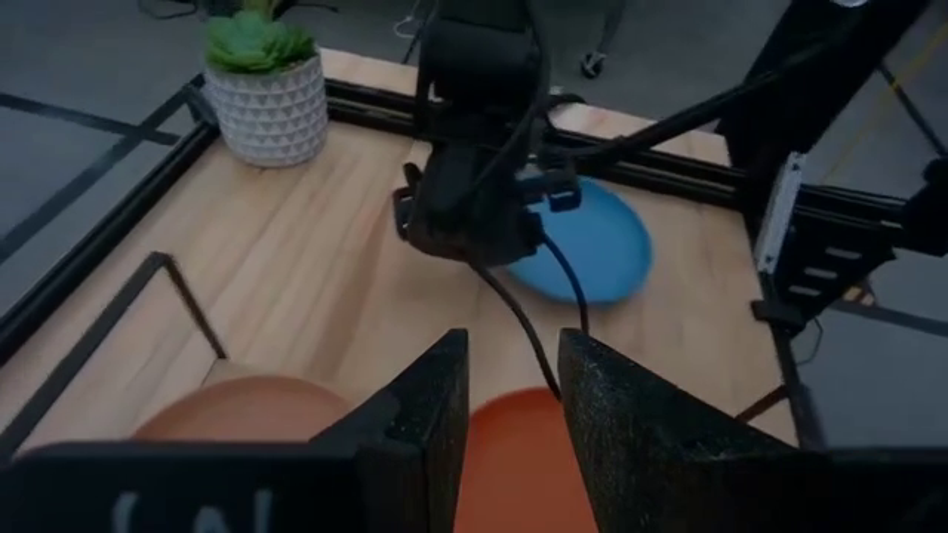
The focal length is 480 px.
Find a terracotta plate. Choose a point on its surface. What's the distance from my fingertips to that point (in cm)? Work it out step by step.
Where the fingertips would meet: at (521, 354), depth ≈ 11.0 cm
Terracotta plate: at (258, 407), depth ≈ 35.5 cm
Ahead = object depth - fingertip depth = 35.5 - 11.0 = 24.5 cm
Right of the fingertips ≈ -17.3 cm
Down from the fingertips ≈ 8.3 cm
Total distance = √(ahead² + right² + down²) = √(24.5² + (-17.3)² + 8.3²) = 31.1 cm
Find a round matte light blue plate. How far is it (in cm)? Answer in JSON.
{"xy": [597, 231], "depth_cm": 60.9}
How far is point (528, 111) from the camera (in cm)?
33.3
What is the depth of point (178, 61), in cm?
227.0
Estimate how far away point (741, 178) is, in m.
0.698
